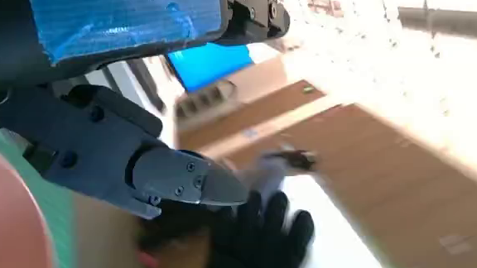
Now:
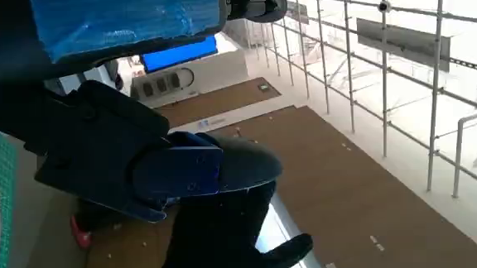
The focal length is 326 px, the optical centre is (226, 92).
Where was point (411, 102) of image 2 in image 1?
[469, 85]
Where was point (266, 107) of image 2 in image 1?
[312, 109]
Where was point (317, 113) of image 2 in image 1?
[366, 110]
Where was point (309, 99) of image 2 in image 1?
[356, 96]
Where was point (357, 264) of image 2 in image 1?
out of view
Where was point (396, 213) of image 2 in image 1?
[470, 210]
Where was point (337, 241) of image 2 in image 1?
[405, 244]
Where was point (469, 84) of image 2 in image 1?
out of view
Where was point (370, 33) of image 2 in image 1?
[413, 18]
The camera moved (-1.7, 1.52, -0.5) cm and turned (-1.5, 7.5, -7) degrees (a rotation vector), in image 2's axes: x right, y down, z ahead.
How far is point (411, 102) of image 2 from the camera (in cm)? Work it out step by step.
In image 1: (469, 85)
Lens distortion: small
Corrected for the turn = (469, 85) rotated by (1.5, -7.5, 7) degrees = (408, 102)
Disparity in x = 408 - 411 = -3 px, too small to triangulate
Estimated depth ≈ 293.2 cm
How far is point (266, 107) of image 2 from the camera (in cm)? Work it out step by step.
In image 1: (312, 109)
Lens distortion: small
Corrected for the turn = (312, 109) rotated by (1.5, -7.5, 7) degrees = (266, 108)
Disparity in y = 108 - 107 = 1 px, too small to triangulate
Estimated depth ≈ 401.0 cm
